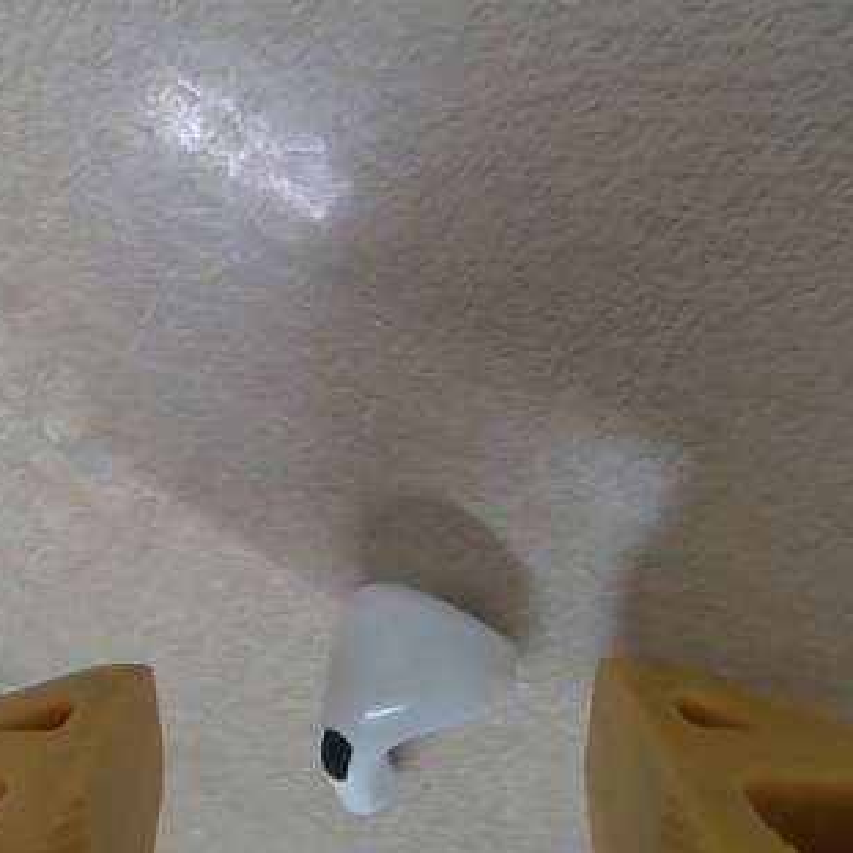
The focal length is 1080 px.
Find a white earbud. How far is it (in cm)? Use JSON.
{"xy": [415, 670], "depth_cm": 9.1}
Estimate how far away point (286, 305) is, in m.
0.093
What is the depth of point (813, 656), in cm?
8.9
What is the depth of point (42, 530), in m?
0.118
